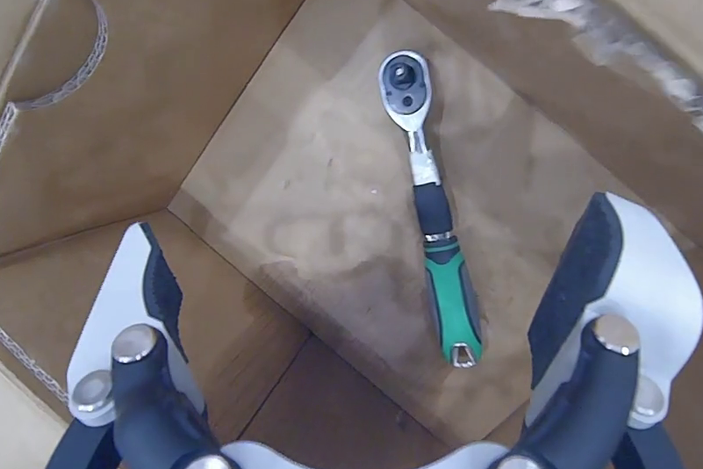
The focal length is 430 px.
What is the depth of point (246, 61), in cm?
26.0
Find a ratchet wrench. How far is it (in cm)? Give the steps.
Position in the image: (432, 217)
Endpoints: (398, 52), (463, 368)
Size in pixels = sqrt((463 - 398)^2 + (368 - 52)^2) = 323 px
Physical size: about 19.7 cm
Depth = focal length * physical size / size in pixels = 430 * 19.7 / 323 = 26.2 cm
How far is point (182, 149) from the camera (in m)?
0.268
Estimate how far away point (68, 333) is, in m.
0.181
